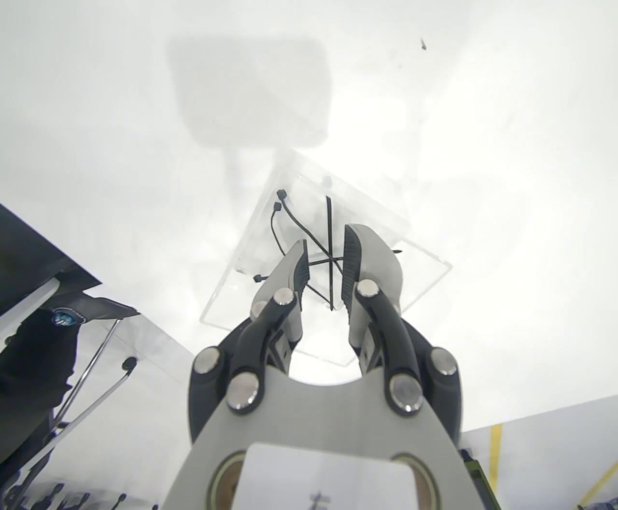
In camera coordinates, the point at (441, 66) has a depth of 10.0 cm.
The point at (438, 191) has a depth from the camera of 13.0 cm.
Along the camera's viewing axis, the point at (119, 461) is 176.0 cm out.
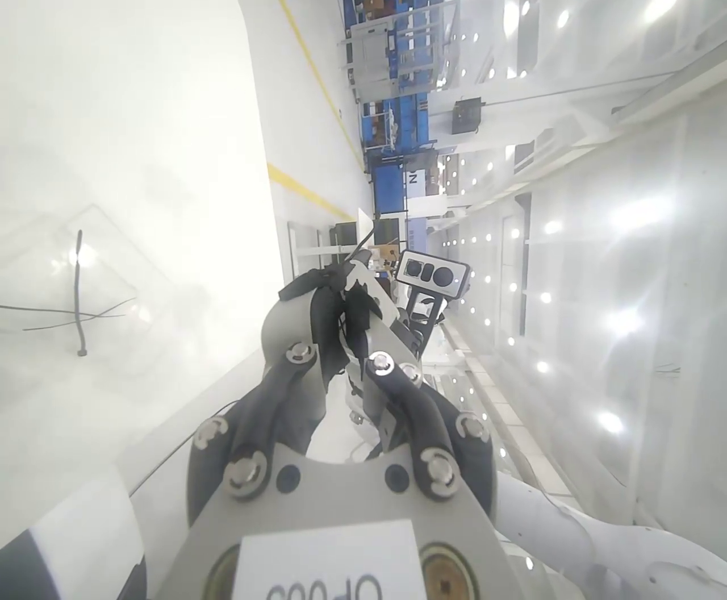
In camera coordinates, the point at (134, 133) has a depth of 25.2 cm.
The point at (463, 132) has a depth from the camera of 476.2 cm.
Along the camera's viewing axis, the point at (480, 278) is 637.7 cm out.
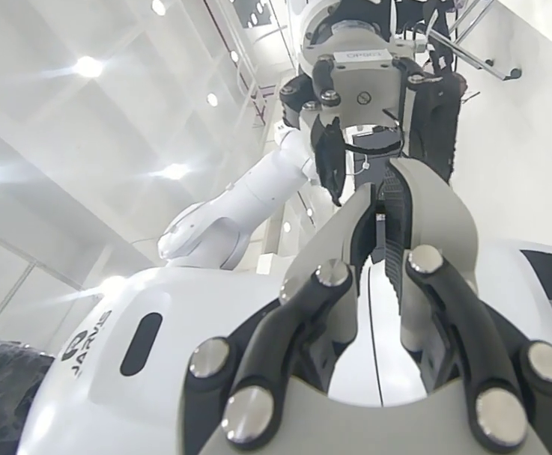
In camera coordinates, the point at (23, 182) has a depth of 501.8 cm.
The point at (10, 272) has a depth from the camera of 514.0 cm.
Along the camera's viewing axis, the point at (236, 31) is 706.2 cm out.
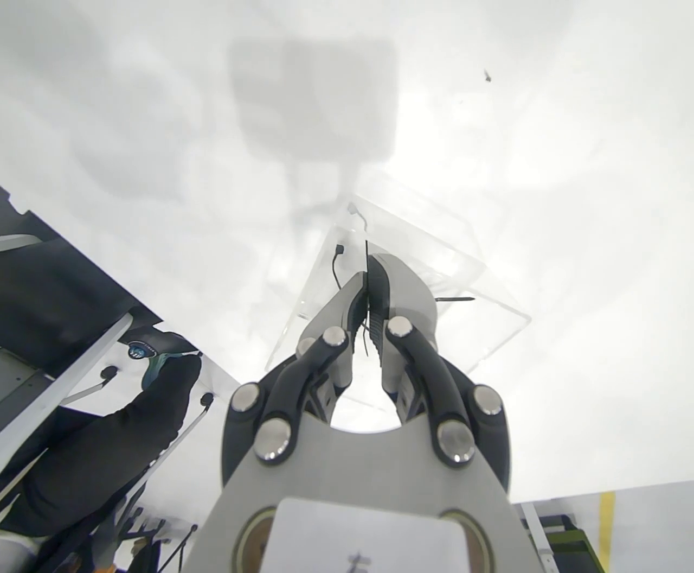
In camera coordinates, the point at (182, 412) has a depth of 77.2 cm.
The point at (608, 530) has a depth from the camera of 192.6 cm.
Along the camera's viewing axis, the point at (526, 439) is 23.1 cm out.
